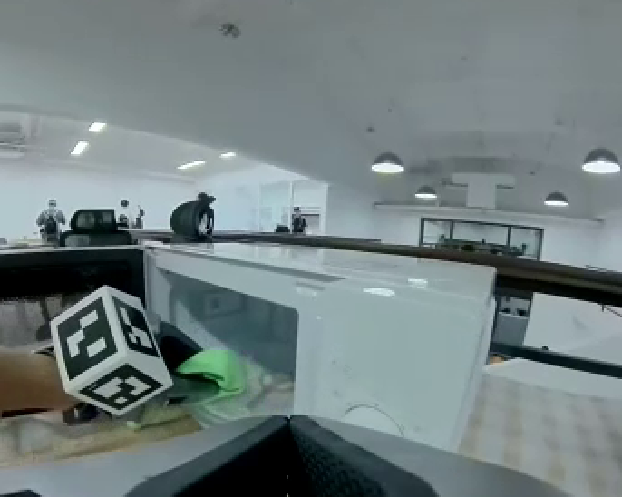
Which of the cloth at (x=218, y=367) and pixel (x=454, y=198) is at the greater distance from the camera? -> That would be pixel (x=454, y=198).
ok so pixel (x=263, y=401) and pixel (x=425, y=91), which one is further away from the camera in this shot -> The more distant is pixel (x=425, y=91).
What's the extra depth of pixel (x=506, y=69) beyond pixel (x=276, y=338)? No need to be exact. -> 219 centimetres more distance.
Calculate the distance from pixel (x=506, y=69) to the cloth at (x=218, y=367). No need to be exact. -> ~426 centimetres
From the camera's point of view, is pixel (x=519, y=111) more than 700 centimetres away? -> No
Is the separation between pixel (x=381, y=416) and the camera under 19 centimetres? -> Yes
